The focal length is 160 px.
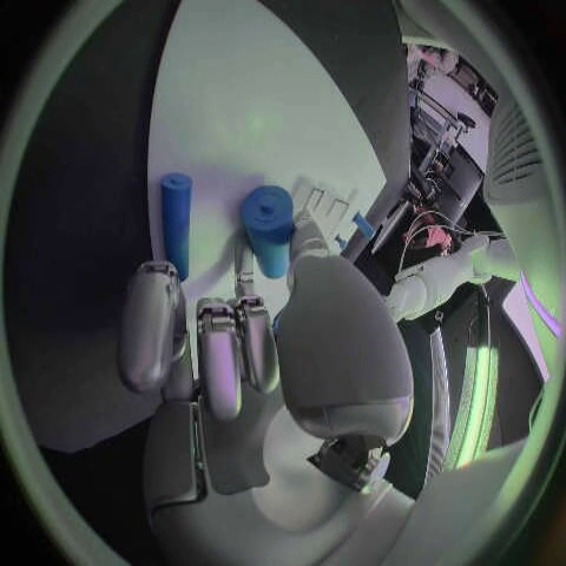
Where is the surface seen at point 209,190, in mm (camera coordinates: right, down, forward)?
(-39, -42, 79)

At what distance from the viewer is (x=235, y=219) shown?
0.344 feet

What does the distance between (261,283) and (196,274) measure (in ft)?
0.29

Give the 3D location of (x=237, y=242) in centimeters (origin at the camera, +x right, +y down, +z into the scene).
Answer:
(-3.2, -2.6, 12.0)

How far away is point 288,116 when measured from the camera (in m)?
0.08

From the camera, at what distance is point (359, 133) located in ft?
0.40

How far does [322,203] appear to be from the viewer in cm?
13.6

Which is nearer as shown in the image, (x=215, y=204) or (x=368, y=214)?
(x=215, y=204)

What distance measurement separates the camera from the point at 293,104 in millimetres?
72

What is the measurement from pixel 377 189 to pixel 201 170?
0.33 meters

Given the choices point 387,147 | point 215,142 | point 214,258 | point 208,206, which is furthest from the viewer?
point 387,147

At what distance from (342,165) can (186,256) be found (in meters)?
0.16

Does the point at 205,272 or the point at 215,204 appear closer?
the point at 215,204

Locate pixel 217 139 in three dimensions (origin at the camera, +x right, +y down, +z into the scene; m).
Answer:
(-0.030, -0.057, 0.063)

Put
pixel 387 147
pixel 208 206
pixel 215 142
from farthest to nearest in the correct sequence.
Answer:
1. pixel 387 147
2. pixel 208 206
3. pixel 215 142

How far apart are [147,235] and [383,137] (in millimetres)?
270

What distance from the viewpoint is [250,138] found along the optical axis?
0.07 meters

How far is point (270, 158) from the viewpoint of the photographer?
9.0cm

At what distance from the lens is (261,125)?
7.2 cm

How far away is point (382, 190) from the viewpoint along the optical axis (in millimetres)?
293

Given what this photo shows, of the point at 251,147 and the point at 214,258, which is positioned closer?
the point at 251,147

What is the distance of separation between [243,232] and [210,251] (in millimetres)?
28
